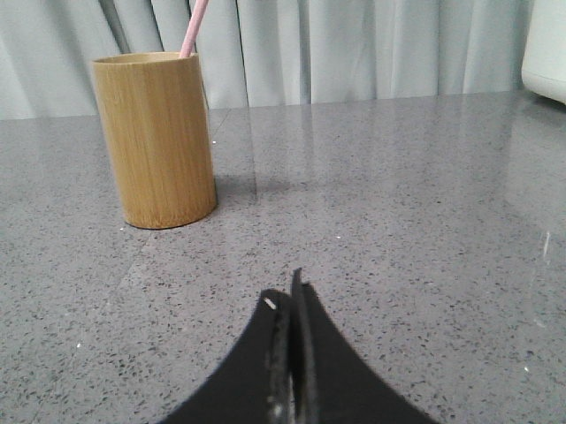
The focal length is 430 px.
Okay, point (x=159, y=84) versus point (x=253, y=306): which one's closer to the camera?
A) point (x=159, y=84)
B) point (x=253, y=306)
B
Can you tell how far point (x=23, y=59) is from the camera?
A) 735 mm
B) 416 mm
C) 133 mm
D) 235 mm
A
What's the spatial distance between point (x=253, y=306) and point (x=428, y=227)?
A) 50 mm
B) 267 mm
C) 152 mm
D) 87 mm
C
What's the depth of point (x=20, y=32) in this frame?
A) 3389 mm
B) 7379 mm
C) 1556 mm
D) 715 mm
D
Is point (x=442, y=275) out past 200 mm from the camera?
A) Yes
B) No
A
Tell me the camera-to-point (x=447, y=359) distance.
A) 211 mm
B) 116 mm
A
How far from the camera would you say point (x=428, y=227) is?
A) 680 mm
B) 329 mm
B
